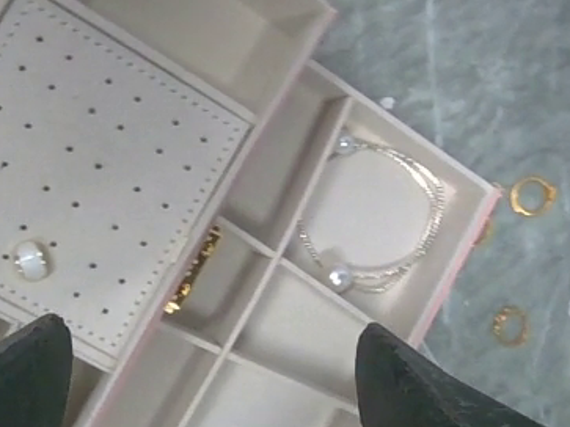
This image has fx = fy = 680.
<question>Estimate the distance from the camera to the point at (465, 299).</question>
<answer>370 mm</answer>
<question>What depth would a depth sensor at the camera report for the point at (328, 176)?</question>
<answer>341 mm</answer>
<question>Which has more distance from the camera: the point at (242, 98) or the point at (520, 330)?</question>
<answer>the point at (520, 330)</answer>
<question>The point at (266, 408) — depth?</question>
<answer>331 mm</answer>
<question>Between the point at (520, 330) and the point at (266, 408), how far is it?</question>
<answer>151 mm</answer>
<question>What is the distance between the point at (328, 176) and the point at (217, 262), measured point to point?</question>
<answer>71 mm</answer>
